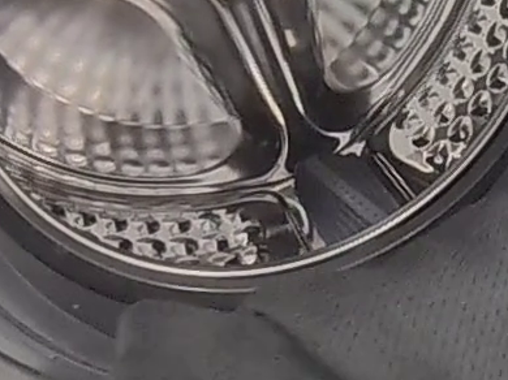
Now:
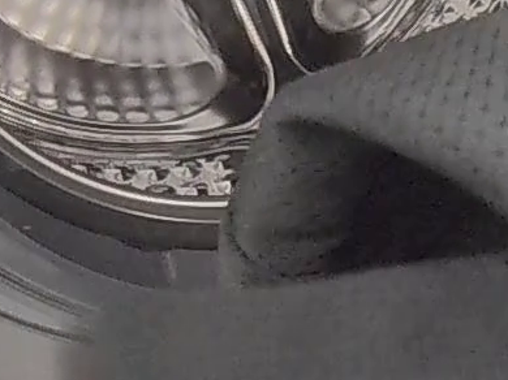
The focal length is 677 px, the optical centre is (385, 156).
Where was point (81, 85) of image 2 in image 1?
[107, 139]
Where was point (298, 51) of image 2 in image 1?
[311, 109]
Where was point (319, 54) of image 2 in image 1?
[329, 109]
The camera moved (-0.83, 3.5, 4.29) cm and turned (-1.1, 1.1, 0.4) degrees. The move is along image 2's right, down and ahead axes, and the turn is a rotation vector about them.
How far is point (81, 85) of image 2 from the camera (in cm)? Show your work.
Match in image 1: (107, 139)
Lens distortion: too large to triangulate
Estimated depth ≈ 47.7 cm
